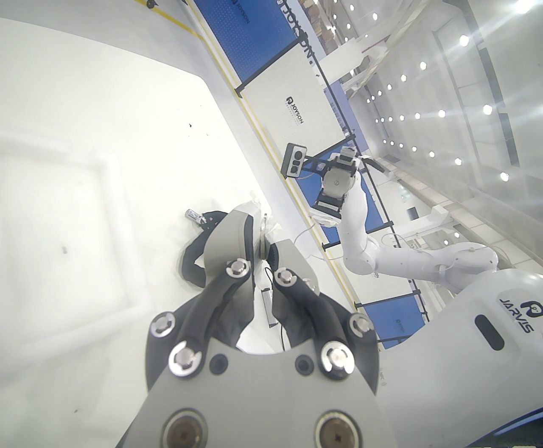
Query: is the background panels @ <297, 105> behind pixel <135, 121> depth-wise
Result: Yes
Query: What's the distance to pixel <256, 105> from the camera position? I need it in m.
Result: Close to 2.96 m.
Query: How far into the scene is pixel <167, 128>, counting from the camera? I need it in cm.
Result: The depth is 50 cm.
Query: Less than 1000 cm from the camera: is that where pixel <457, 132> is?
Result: Yes
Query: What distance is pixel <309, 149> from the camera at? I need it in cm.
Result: It's roughly 298 cm from the lens.
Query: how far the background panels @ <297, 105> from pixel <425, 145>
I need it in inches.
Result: They're about 204 in apart.
